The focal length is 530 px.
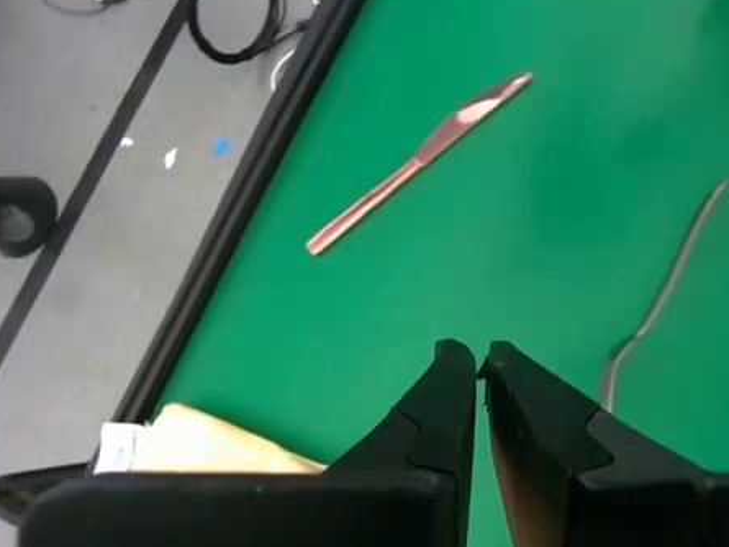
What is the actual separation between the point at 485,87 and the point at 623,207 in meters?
0.150

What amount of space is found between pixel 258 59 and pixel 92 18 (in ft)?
2.208

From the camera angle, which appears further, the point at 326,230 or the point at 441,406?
the point at 326,230

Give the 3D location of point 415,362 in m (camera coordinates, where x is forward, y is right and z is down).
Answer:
(0.403, 0.039, 0.068)

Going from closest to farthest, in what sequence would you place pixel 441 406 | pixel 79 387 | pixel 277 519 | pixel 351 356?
pixel 277 519, pixel 441 406, pixel 351 356, pixel 79 387

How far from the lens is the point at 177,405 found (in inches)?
17.06

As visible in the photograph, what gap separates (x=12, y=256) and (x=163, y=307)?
1.896 feet

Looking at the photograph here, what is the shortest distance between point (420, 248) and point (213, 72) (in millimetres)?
1432

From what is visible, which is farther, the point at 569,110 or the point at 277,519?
the point at 569,110

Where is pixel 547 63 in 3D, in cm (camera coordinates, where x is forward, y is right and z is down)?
(41.7, 14.9, -17.1)

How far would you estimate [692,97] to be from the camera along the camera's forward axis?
14.65 inches

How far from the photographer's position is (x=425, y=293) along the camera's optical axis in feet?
1.351

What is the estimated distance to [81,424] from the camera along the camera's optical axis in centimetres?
154.7

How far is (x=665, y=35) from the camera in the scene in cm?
38.8

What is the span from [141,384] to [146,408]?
0.068 ft

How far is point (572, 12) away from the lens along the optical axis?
0.418 meters

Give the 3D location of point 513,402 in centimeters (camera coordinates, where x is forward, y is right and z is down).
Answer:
(8.0, 2.3, 2.0)

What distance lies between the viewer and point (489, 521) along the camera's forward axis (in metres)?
0.362

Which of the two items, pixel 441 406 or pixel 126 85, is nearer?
pixel 441 406

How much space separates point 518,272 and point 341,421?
177 mm

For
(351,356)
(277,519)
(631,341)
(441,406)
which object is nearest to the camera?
(277,519)

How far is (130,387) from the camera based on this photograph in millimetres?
462

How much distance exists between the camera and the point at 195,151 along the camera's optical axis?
1.607m
